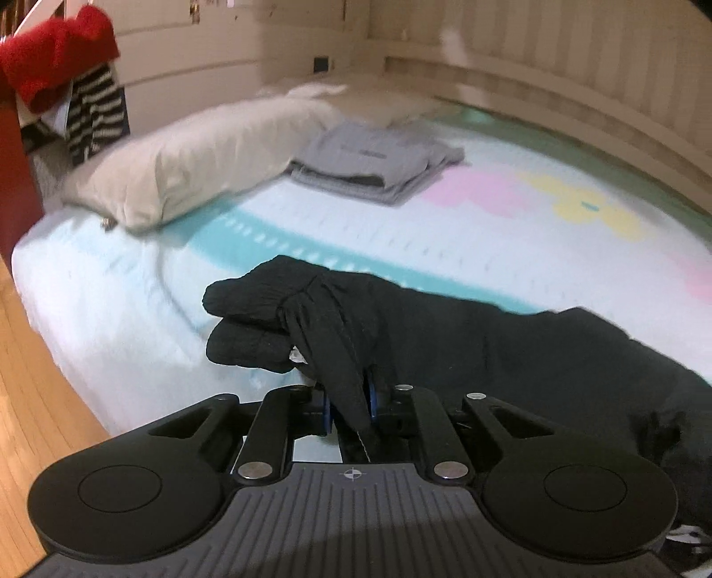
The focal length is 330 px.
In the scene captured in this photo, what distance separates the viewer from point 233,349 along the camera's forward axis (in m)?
0.154

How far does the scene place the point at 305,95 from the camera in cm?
73.7

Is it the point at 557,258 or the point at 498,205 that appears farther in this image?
the point at 498,205

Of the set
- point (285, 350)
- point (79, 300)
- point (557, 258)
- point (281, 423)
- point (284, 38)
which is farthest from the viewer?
point (284, 38)

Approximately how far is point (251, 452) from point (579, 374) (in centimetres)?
24.8

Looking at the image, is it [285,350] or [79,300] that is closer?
[285,350]

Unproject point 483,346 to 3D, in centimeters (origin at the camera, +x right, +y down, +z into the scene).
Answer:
(9.1, 3.5, 22.5)

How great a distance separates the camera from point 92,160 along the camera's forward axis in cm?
37.3

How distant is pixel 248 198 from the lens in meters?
0.429

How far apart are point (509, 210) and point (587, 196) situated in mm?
326

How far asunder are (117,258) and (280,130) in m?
0.336

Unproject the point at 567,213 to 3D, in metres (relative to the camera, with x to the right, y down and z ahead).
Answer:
(0.389, -0.155, 0.508)

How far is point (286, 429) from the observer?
78mm

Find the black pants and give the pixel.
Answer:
(445, 337)

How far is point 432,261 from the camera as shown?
0.352 metres

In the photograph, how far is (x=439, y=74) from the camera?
1045 mm

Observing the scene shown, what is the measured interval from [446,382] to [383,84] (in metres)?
1.096

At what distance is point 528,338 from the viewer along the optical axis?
0.764ft
